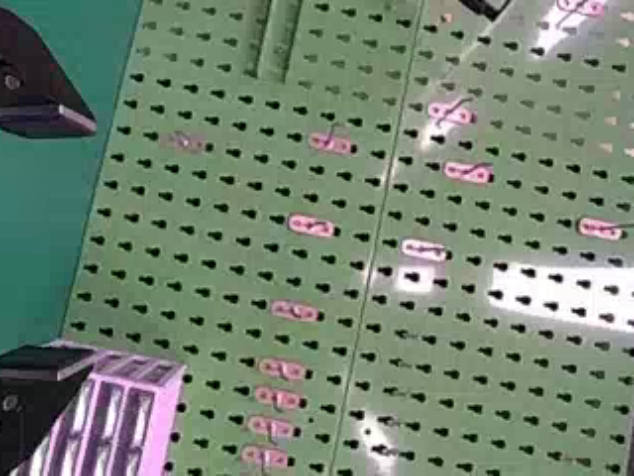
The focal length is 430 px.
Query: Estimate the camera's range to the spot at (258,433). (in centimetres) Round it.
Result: 71 centimetres
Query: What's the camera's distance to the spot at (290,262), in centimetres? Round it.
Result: 73 centimetres
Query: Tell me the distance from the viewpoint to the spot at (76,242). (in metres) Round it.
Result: 0.67 metres
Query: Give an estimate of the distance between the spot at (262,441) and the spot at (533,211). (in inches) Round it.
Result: 24 inches
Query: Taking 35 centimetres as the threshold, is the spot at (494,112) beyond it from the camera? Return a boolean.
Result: True
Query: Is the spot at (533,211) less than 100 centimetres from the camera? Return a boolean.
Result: True
